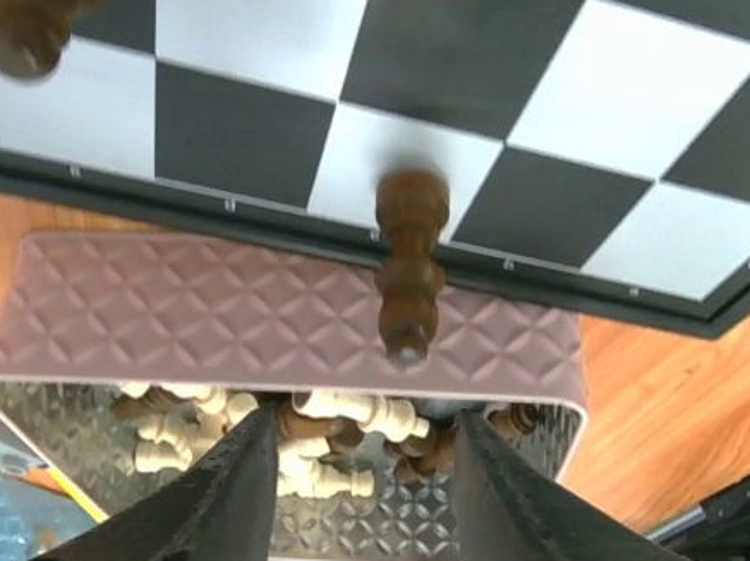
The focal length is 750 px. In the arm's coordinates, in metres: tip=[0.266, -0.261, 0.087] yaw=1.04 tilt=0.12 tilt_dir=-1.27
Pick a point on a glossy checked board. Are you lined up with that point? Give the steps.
Glossy checked board: pixel (671, 91)
Spot straight below the gripper: (387, 230)
Gap right in the picture ≈ 0.053 m
Gap up in the picture ≈ 0.046 m
Picture right, in the arm's axes = (cos(yaw), sin(yaw)) = (cos(1.04), sin(1.04)) = (0.506, 0.862)
Picture up, in the arm's axes = (-sin(yaw), cos(yaw)) = (-0.862, 0.506)
Move = gap right · picture right + gap up · picture up = 0.053 · (0.506, 0.862) + 0.046 · (-0.862, 0.506) = (-0.013, 0.069) m
New position = tip + move = (0.266, -0.261) + (-0.013, 0.069) = (0.253, -0.192) m
Length of the move = √((-0.013)² + 0.069²) = 0.070 m
Lined up (within 0.02 m)? 0.070 ≥ 0.02, so no
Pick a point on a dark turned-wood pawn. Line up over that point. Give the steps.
Dark turned-wood pawn: pixel (412, 206)
Spot straight below the gripper: (387, 230)
Gap right in the picture ≈ 0.006 m
Gap up in the picture ≈ 0.017 m
Picture right, in the arm's axes = (cos(yaw), sin(yaw)) = (cos(1.04), sin(1.04)) = (0.506, 0.862)
Picture up, in the arm's axes = (-sin(yaw), cos(yaw)) = (-0.862, 0.506)
Move = gap right · picture right + gap up · picture up = 0.006 · (0.506, 0.862) + 0.017 · (-0.862, 0.506) = (-0.012, 0.014) m
New position = tip + move = (0.266, -0.261) + (-0.012, 0.014) = (0.254, -0.247) m
Length of the move = √((-0.012)² + 0.014²) = 0.018 m
Already lined up (within 0.02 m)? 0.018 < 0.02, so yes
